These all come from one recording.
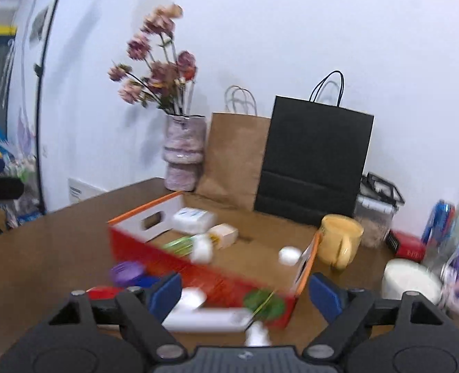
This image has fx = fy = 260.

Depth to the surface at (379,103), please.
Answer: 58.6 cm
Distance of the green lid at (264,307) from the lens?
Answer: 30.6 cm
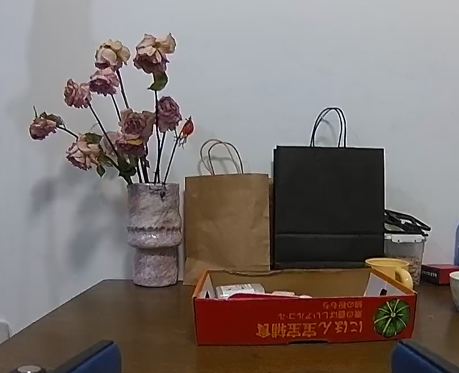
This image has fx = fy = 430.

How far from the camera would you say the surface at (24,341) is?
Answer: 56.3 cm
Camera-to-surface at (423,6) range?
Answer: 104.1 cm
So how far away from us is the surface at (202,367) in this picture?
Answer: 49.9 cm
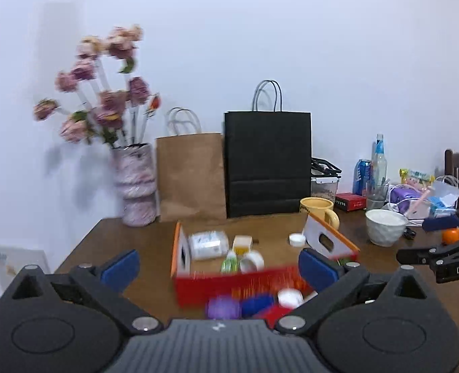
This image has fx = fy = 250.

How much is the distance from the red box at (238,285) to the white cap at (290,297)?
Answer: 9.0 cm
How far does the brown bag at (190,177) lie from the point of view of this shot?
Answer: 75.5 cm
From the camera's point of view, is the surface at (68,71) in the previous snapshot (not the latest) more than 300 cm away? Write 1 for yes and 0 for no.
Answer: 0
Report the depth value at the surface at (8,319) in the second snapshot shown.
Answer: 111.0 cm
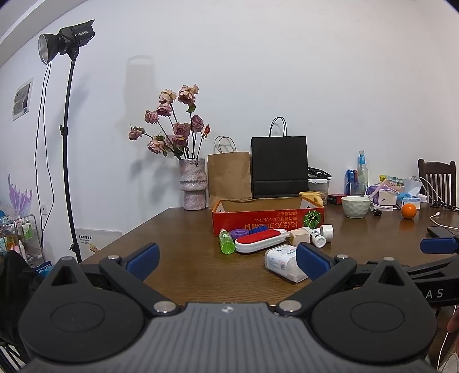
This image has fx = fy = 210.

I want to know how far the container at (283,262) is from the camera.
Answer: 34.8 cm
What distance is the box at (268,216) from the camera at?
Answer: 59.3 cm
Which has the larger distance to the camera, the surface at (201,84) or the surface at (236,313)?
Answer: The surface at (201,84)
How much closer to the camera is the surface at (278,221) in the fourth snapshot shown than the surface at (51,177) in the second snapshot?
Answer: 51.5 cm
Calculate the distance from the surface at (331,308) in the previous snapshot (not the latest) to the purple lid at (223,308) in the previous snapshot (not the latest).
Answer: 32.6 cm
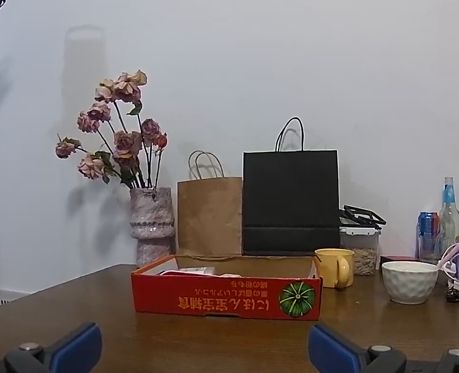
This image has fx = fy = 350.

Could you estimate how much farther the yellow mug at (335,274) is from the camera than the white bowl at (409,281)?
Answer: 16.8 cm
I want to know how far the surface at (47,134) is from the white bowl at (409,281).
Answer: 129.2 cm
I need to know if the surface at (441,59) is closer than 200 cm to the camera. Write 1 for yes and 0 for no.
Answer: 1
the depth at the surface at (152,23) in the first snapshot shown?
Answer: 49.4 cm
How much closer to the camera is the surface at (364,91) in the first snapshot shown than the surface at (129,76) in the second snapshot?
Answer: 49.5 cm
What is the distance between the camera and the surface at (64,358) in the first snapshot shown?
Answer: 4.2 cm
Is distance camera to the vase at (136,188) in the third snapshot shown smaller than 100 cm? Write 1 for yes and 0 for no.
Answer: 1
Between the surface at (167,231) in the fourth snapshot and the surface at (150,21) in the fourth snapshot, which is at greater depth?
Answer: The surface at (150,21) in the fourth snapshot
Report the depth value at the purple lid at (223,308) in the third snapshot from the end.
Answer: 35.3 cm
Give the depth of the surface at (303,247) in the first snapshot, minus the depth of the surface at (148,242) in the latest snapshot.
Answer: -50.1 cm
